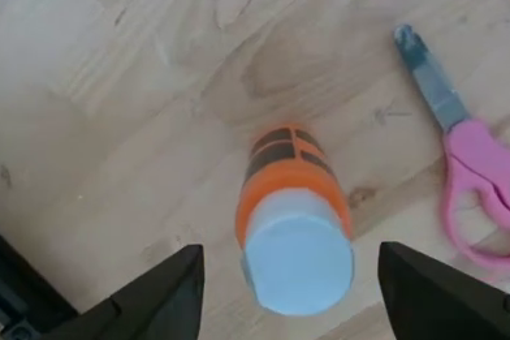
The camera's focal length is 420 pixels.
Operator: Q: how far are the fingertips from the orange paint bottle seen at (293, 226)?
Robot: 1.2 centimetres.
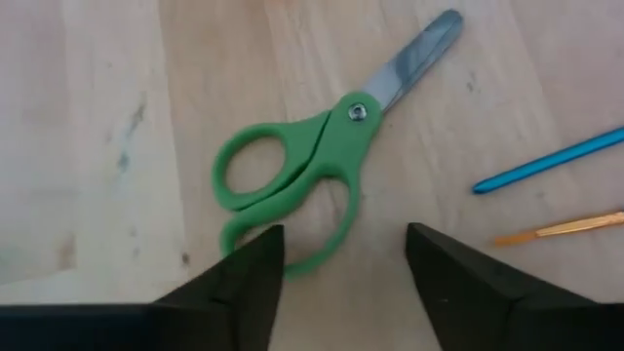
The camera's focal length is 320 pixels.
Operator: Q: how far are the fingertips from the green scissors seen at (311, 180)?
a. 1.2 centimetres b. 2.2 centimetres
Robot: b
